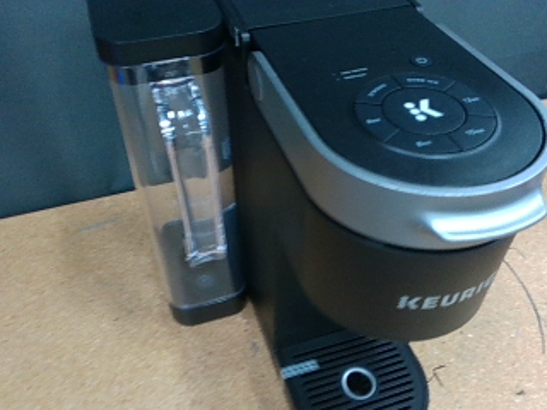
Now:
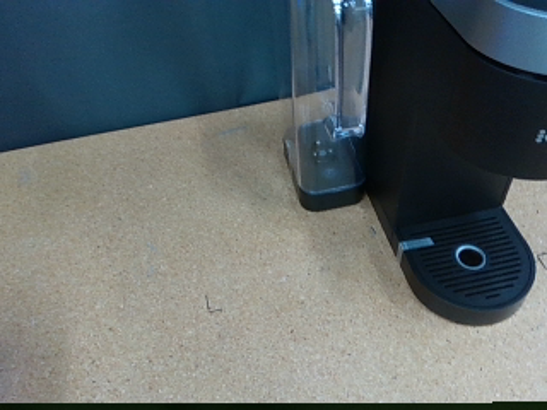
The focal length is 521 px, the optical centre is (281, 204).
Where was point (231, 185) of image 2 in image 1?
[92, 295]
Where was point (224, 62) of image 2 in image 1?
[88, 147]
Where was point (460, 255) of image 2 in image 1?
[347, 381]
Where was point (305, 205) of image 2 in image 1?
[178, 319]
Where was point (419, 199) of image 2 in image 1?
[299, 319]
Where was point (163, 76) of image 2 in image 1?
[13, 165]
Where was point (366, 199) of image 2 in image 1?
[249, 306]
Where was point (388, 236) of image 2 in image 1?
[271, 354]
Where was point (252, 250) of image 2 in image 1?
[110, 382]
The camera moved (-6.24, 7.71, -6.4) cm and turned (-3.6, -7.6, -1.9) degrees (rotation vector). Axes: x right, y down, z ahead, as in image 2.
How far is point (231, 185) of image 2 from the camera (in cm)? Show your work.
Same point in image 1: (92, 295)
Lens distortion: small
Corrected for the turn = (92, 295) rotated by (3.6, 7.6, 1.9) degrees = (166, 254)
Parallax in y = 254 - 185 = 69 px
Pixels from centre = 254 - 204 = 50 px
Depth = (focal length * move down - pixels from centre * move ahead) / parallax = (521 * 7.71 - 50 * (-6.4)) / 69 = (4016.91 - (-320)) / 69 = 4336.91 / 69 = 62.9 cm
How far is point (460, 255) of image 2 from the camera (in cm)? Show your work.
Same point in image 1: (347, 381)
Lens distortion: small
Corrected for the turn = (347, 381) rotated by (3.6, 7.6, 1.9) degrees = (411, 352)
Parallax in y = 352 - 255 = 97 px
Pixels from centre = 352 - 204 = 148 px
Depth = (focal length * move down - pixels from centre * move ahead) / parallax = (521 * 7.71 - 148 * (-6.4)) / 97 = (4016.91 - (-947.2)) / 97 = 4964.11 / 97 = 51.2 cm
